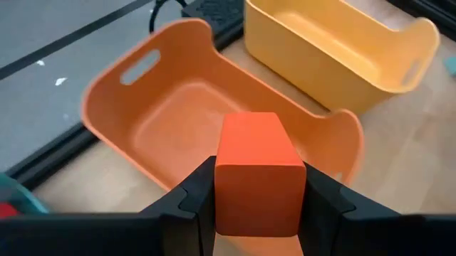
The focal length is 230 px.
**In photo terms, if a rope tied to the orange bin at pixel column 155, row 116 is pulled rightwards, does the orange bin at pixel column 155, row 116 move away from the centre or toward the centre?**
toward the centre

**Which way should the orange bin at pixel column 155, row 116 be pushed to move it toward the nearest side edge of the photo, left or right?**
left

